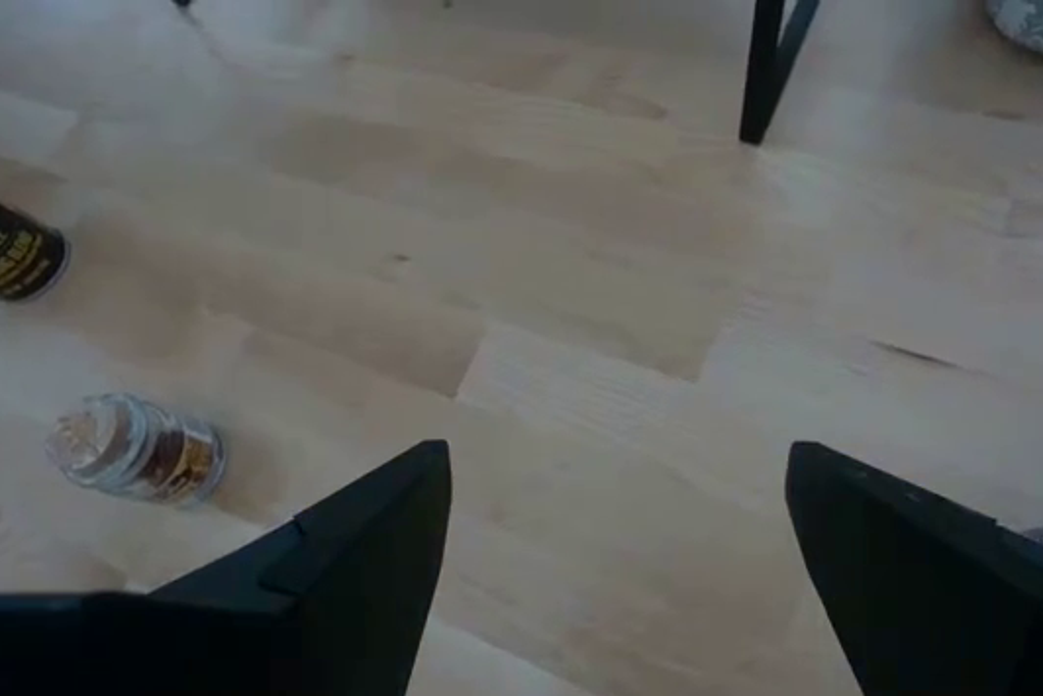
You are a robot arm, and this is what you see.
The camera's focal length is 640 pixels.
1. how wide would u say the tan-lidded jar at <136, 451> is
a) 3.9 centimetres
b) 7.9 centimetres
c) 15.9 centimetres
a
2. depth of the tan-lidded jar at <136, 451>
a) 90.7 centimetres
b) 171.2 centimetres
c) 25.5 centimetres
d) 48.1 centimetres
c
